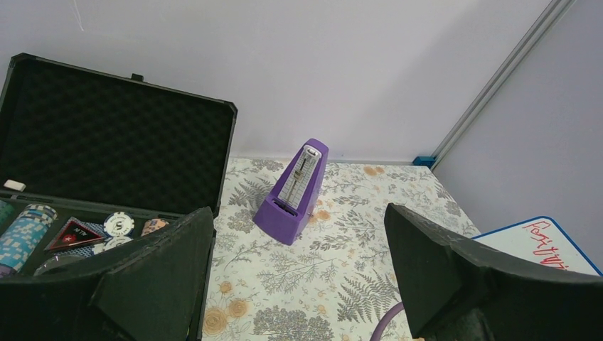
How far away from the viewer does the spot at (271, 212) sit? 572 mm
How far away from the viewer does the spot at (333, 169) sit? 823 mm
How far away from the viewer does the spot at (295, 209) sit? 567 mm
